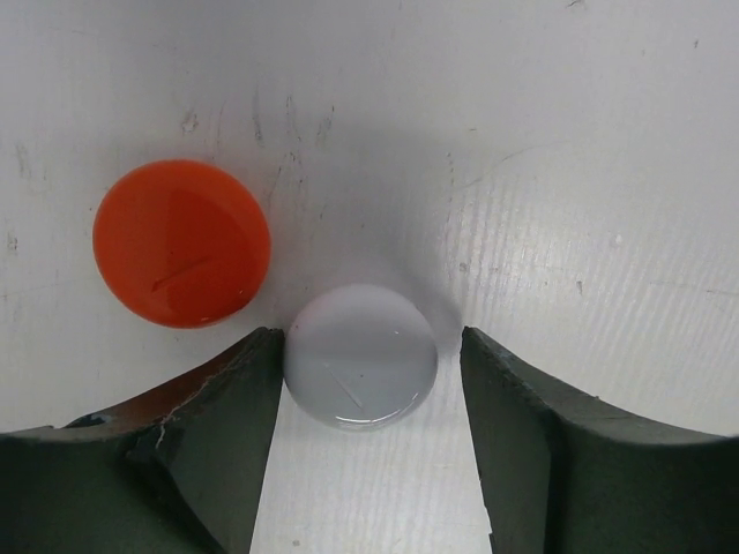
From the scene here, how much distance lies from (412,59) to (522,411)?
102 millimetres

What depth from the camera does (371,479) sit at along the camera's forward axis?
0.561ft

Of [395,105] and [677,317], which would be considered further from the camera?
[677,317]

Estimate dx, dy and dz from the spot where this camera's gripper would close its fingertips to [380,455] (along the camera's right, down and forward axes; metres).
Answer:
(0.004, 0.047, 0.019)

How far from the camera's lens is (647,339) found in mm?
161

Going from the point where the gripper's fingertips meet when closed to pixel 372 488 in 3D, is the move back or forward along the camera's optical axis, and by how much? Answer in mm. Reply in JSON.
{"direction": "forward", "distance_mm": 23}

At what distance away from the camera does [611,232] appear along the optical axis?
0.489 feet

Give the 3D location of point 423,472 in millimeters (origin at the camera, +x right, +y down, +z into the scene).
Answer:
(20, 73, 171)

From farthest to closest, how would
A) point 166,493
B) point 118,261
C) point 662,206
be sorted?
point 662,206
point 118,261
point 166,493

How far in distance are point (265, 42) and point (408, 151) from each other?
51 mm

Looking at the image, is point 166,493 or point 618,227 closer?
point 166,493

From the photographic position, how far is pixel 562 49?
0.133 metres

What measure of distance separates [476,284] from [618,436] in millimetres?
93

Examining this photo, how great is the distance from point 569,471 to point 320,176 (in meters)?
0.105

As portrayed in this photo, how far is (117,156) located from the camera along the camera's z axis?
0.134 metres

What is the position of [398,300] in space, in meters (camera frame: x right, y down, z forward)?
(0.009, 0.006, 0.136)

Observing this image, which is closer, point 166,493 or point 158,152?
point 166,493

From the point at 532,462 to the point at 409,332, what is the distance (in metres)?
0.058

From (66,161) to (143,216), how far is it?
0.037 meters

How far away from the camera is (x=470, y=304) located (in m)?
0.153

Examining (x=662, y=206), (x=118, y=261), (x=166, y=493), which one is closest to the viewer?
(x=166, y=493)

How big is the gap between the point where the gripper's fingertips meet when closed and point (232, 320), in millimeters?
46

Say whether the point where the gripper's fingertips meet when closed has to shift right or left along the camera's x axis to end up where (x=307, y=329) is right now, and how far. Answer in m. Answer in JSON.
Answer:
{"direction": "left", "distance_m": 0.018}

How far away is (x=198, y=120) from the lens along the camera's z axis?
133 millimetres

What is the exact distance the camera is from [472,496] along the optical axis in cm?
17.6

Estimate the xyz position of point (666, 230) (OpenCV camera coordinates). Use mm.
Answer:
(99, -17, 150)

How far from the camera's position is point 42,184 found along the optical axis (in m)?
0.135
